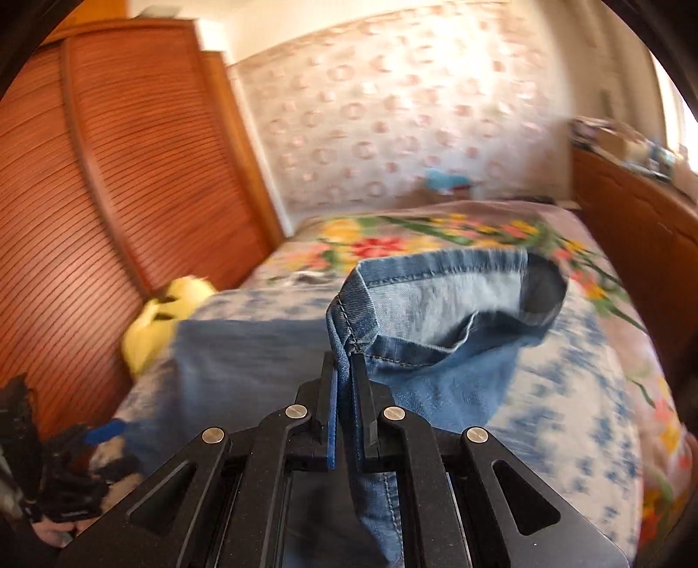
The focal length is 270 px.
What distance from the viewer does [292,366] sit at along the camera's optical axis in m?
0.270

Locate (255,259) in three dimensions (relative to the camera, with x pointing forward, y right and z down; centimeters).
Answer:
(129.4, -42.6, -15.3)

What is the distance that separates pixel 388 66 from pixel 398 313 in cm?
195.2

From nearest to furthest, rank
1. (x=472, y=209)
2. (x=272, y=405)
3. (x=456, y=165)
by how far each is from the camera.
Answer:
(x=272, y=405) < (x=472, y=209) < (x=456, y=165)

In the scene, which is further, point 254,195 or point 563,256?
point 254,195

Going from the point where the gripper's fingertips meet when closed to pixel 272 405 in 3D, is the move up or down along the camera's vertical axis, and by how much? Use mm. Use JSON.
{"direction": "down", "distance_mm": 77}

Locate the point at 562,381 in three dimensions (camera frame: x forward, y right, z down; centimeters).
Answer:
(19.2, 22.5, 9.2)

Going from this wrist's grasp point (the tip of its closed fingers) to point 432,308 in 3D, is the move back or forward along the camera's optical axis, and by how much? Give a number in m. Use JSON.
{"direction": "forward", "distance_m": 0.029}

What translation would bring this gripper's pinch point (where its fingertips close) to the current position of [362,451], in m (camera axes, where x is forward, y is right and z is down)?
(-0.062, 0.005, 0.010)

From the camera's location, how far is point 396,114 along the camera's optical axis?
1550mm

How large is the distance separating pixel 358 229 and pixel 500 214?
67.7 centimetres

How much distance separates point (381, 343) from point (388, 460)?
8.2 centimetres

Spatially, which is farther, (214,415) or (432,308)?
(214,415)

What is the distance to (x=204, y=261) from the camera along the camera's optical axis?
39.24 inches

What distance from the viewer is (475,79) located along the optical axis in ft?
3.936

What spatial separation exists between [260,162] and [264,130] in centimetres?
27.8

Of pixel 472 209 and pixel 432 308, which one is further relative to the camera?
pixel 472 209

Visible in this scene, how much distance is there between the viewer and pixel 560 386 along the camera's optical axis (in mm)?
189

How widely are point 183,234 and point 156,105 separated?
567 millimetres

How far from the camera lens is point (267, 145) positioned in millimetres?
1941

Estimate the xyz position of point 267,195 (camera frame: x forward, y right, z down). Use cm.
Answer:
(214.0, -63.1, -80.8)

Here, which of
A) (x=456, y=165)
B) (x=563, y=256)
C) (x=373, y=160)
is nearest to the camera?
(x=563, y=256)

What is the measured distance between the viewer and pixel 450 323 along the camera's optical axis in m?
0.161

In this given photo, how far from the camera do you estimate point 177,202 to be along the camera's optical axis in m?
0.859

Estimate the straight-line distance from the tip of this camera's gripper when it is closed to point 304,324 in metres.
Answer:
0.167

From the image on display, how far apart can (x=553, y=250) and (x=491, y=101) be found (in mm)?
1235

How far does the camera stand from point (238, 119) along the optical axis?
173.0 centimetres
